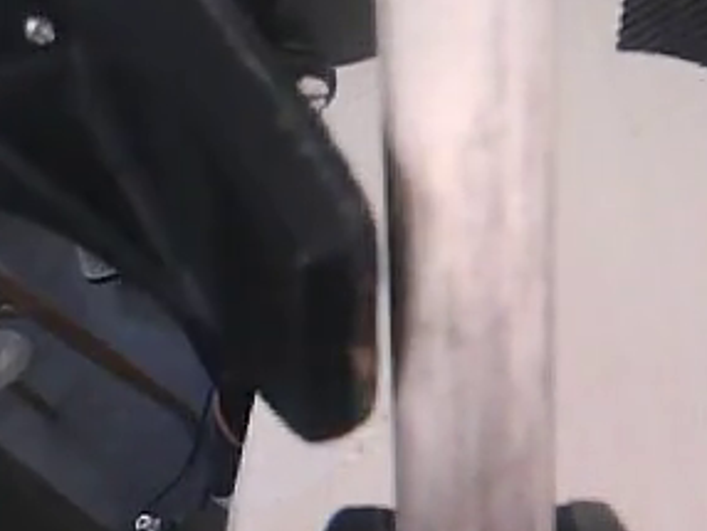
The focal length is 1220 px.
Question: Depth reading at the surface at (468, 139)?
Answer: 89 millimeters

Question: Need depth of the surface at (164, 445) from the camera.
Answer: 2291 millimeters

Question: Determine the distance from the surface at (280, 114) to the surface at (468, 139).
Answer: 17 millimeters

